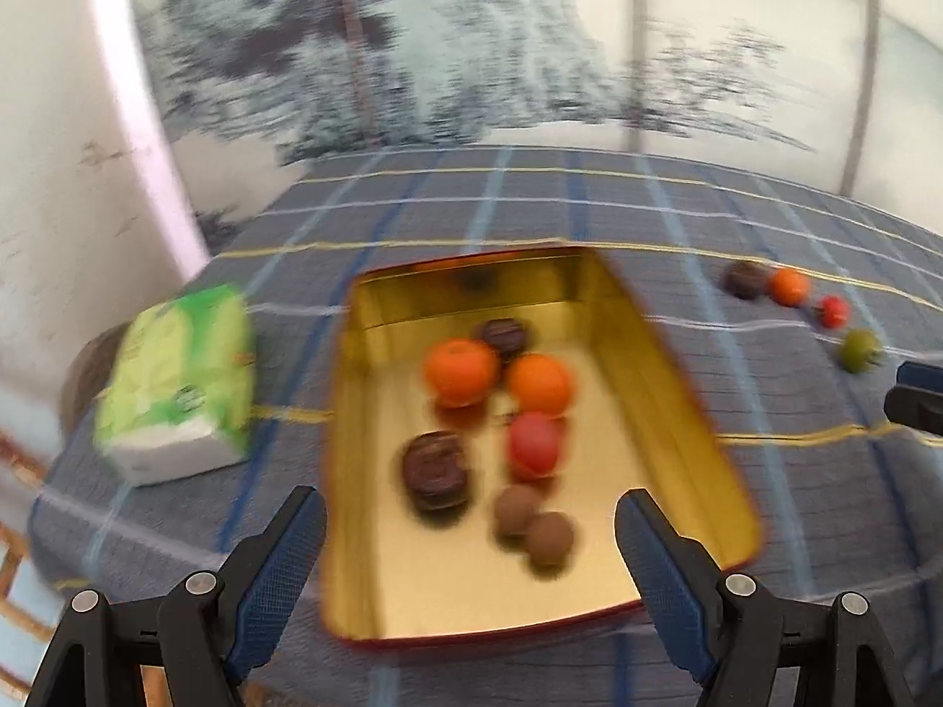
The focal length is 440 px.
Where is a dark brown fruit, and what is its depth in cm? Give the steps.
Position in the image: (437, 475)
Opposite edges: (426, 434), (444, 509)
Span in pixels = sqrt((444 - 426)^2 + (509 - 434)^2) = 77 px
Real span ≈ 3.9 cm
Distance = focal length * real span / span in pixels = 440 * 3.9 / 77 = 22.3 cm
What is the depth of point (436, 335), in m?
0.314
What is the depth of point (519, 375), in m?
0.245
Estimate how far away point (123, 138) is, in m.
0.664
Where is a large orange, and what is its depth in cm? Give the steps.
Position in the image: (461, 370)
Opposite edges: (424, 373), (497, 373)
Span in pixels = 497 - 424 = 73 px
Real span ≈ 4.2 cm
Distance = focal length * real span / span in pixels = 440 * 4.2 / 73 = 25.3 cm
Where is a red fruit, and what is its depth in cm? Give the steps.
Position in the image: (533, 436)
Opposite edges: (532, 479), (537, 412)
Span in pixels = sqrt((537 - 532)^2 + (479 - 412)^2) = 67 px
Real span ≈ 3.4 cm
Distance = focal length * real span / span in pixels = 440 * 3.4 / 67 = 22.3 cm
